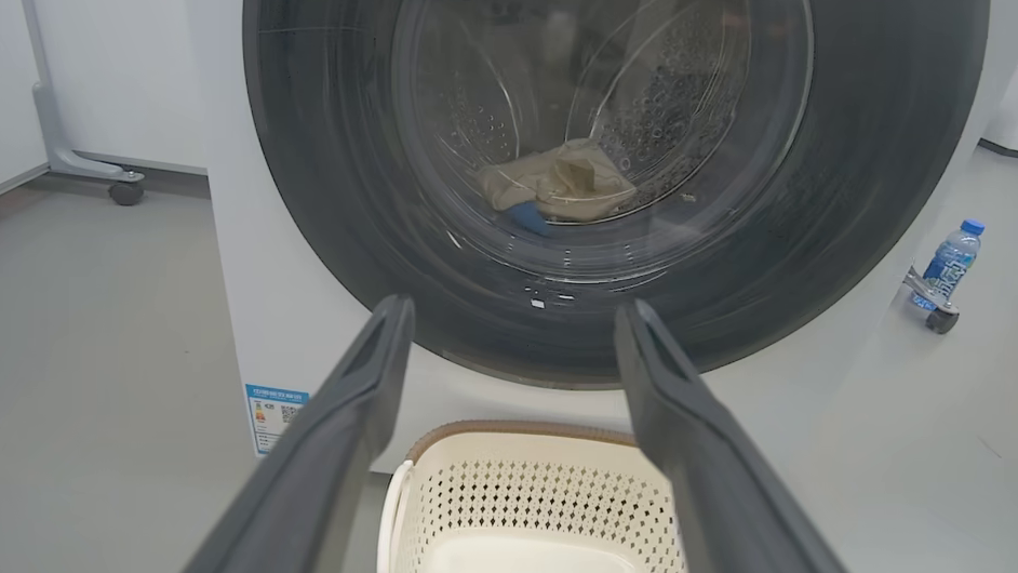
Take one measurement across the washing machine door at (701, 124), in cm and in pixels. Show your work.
True size ≈ 46.5 cm
Opposite edges: (253, 124), (965, 124)
Size in pixels = 965 - 253 = 712 px
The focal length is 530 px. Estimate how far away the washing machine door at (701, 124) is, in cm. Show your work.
Distance from the camera = focal length · true size / size in pixels = 530 · 46.5 / 712 = 34.6 cm
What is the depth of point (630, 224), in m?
0.464
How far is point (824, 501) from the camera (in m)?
0.638
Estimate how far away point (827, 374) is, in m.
0.482
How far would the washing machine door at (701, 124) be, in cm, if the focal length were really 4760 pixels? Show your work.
Distance from the camera = focal length · true size / size in pixels = 4760 · 46.5 / 712 = 310.9 cm
